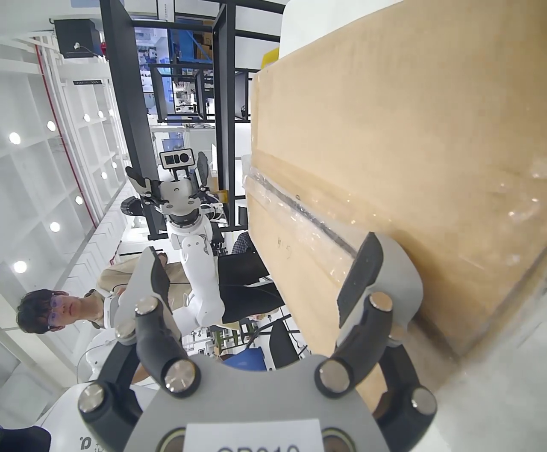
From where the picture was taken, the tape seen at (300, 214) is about 18.0 cm away.
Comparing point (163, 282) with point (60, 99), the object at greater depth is point (60, 99).
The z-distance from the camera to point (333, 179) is 13.7 cm.
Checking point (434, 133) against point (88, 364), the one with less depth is point (434, 133).
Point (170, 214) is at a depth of 41.7 cm.
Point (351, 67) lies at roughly 10.6 cm from the camera.
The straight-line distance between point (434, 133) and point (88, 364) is 71.9 cm.
